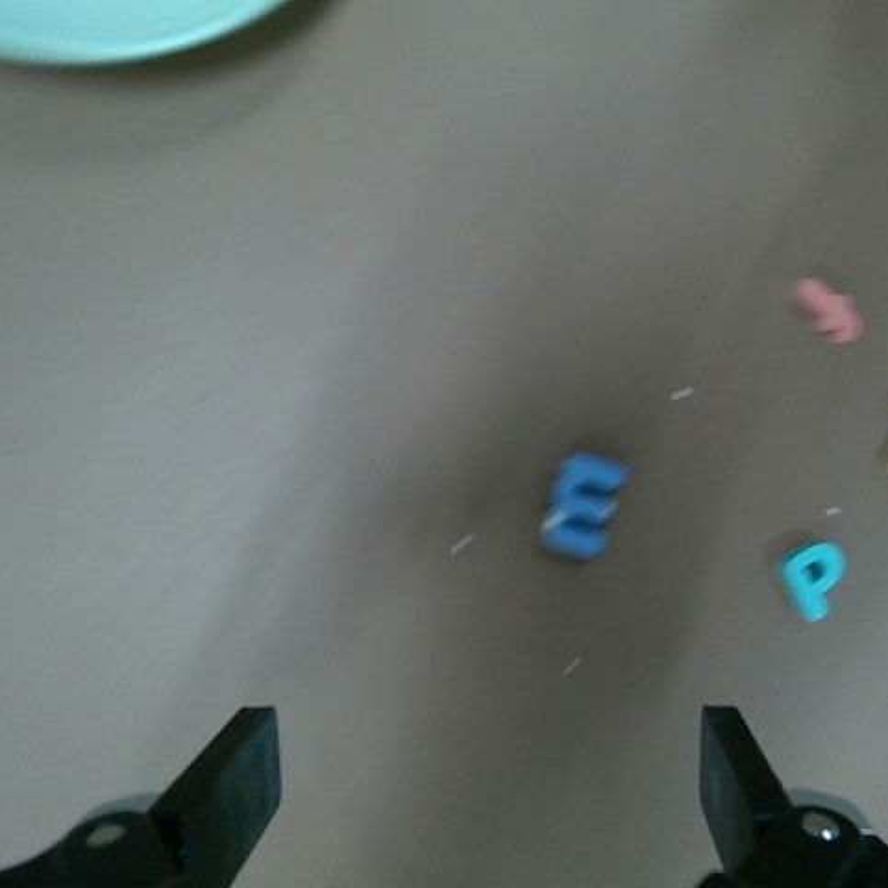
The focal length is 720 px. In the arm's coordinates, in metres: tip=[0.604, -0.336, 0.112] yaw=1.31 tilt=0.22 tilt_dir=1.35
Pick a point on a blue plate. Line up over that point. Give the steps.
Blue plate: at (47, 32)
Going straight down, the gripper lands at: (443, 589)
Gap right in the image ≈ -0.122 m
Gap up in the image ≈ 0.193 m
Image right, in the arm's axes = (cos(yaw), sin(yaw)) = (cos(1.31), sin(1.31)) = (0.258, 0.966)
Image up, in the arm's axes = (-sin(yaw), cos(yaw)) = (-0.966, 0.258)
Move = gap right · image right + gap up · image up = -0.122 · (0.258, 0.966) + 0.193 · (-0.966, 0.258) = (-0.218, -0.068) m
Goal = tip + move = (0.604, -0.336) + (-0.218, -0.068) = (0.386, -0.404) m
Distance to move = √((-0.218)² + (-0.068)²) = 0.228 m
Lined up to begin with (within 0.02 m)? 0.228 ≥ 0.02, so no
